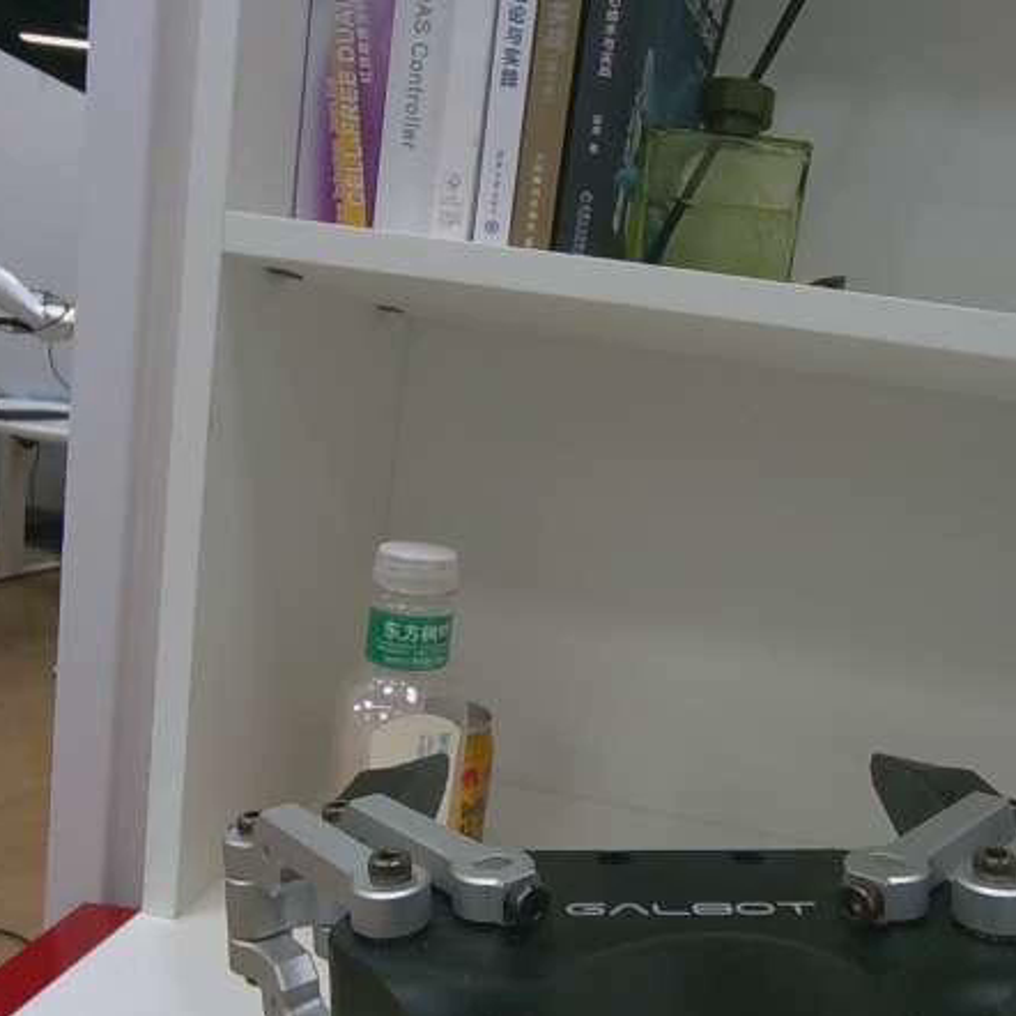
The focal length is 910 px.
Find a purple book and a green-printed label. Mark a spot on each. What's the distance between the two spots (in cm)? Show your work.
Purple book: at (348, 44), depth ≈ 43.7 cm
Green-printed label: at (405, 642), depth ≈ 43.6 cm
Difference across the image ≈ 29.2 cm
Depth difference = 43.7 − 43.6 = 0.1 cm
Distance = √(difference across the image² + depth difference²) = √(29.2² + 0.1²) = 29.2 cm
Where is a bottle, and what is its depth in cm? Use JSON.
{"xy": [720, 189], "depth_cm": 47.7}
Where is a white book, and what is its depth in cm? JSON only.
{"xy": [506, 162], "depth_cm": 42.9}
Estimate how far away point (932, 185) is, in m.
0.578
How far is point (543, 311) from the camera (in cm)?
45.3
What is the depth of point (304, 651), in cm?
55.4
